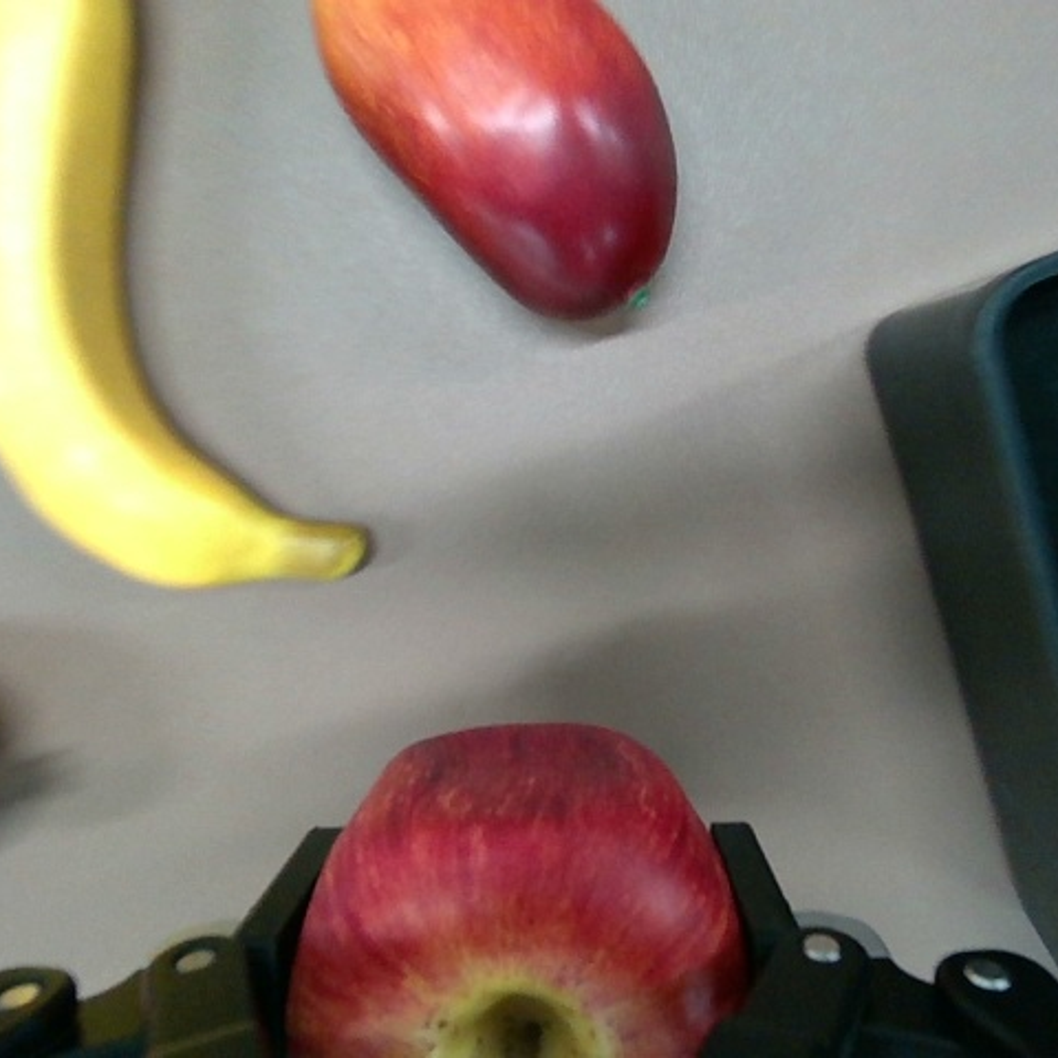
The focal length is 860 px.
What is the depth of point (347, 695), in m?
0.279
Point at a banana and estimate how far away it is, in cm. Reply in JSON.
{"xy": [29, 76], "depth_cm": 20.8}
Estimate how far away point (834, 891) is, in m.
0.297
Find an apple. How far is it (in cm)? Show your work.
Position in the image: (523, 898)
Endpoints: (316, 890), (730, 890)
Apparent size = 730 − 316 = 414 px
Physical size ≈ 5.9 cm
Depth = focal length × physical size ÷ apparent size = 860 × 5.9 ÷ 414 = 12.3 cm
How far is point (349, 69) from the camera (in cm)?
19.8
